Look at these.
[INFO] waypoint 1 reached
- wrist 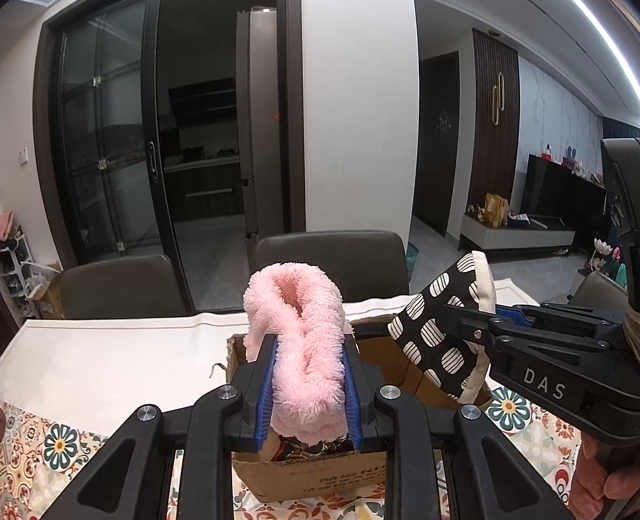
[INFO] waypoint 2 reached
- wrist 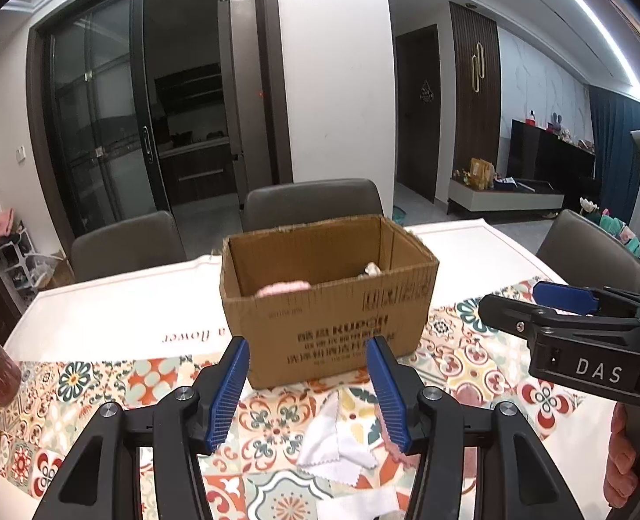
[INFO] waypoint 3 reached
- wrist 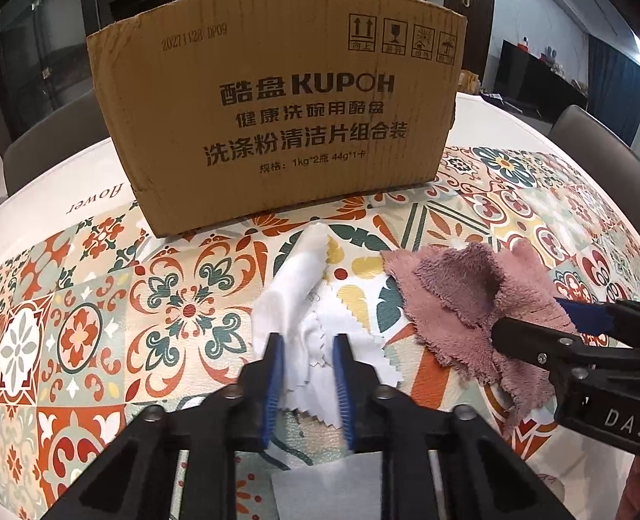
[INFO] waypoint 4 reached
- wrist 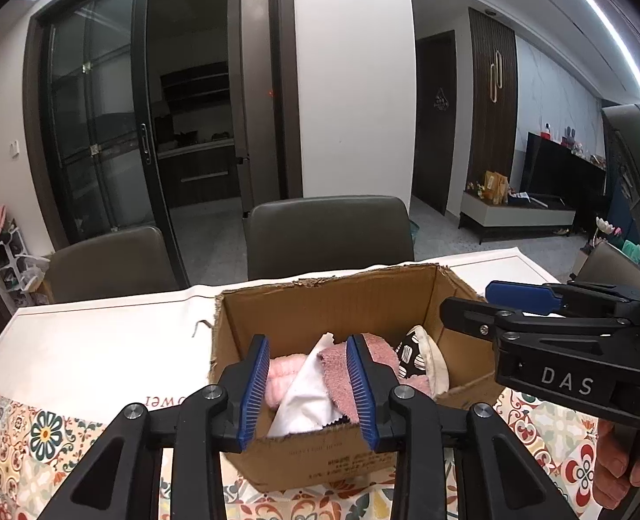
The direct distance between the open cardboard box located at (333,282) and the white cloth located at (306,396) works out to 11.1 cm.
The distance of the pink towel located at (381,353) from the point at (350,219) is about 37.4 cm.
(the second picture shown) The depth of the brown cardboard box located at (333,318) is 27.0 cm.
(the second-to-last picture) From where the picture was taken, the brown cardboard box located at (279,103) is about 12.9 cm away.
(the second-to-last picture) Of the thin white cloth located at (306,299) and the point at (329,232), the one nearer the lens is the thin white cloth located at (306,299).
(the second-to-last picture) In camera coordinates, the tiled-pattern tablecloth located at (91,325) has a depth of 12.8 cm.
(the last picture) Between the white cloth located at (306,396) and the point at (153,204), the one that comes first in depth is the white cloth located at (306,396).
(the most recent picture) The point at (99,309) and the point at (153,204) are 98.0 cm apart.
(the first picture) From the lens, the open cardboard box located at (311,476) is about 16.9 cm away.
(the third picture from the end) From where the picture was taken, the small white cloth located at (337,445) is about 24.6 cm away.
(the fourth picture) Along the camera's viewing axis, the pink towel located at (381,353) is 26.4 cm out.
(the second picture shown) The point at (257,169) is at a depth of 150.6 cm.
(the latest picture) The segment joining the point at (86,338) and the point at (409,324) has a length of 55.2 cm.
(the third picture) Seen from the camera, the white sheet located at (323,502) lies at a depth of 7.9 cm.
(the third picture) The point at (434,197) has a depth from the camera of 21.2 cm.
